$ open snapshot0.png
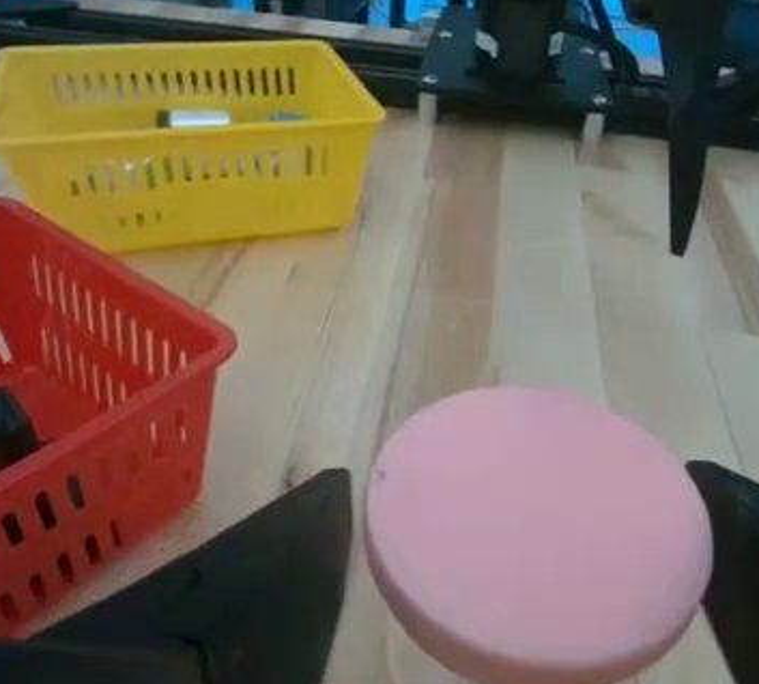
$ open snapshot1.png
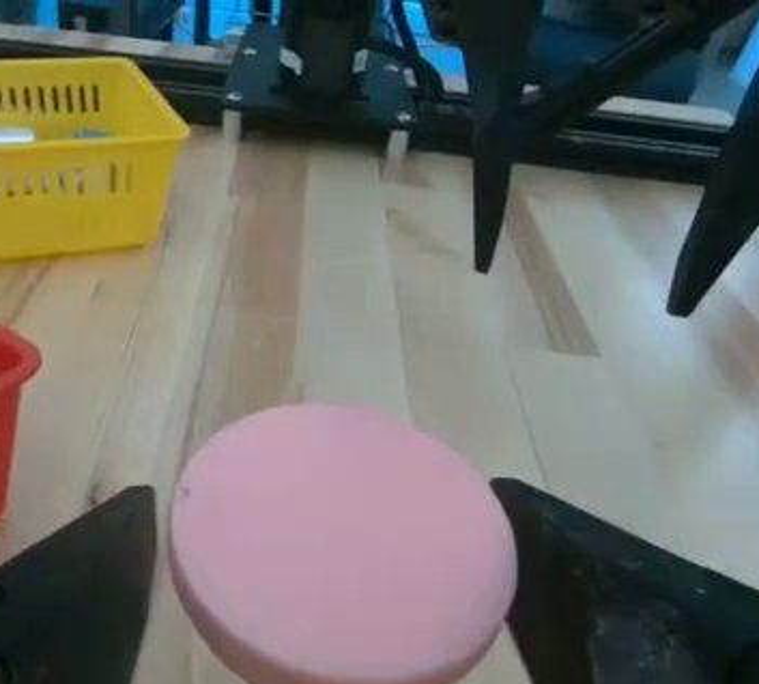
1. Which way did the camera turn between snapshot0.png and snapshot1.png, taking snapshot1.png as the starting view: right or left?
Left.
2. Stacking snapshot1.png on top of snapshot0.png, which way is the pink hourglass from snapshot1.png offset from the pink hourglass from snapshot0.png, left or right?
Left.
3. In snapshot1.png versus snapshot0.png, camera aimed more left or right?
Right.
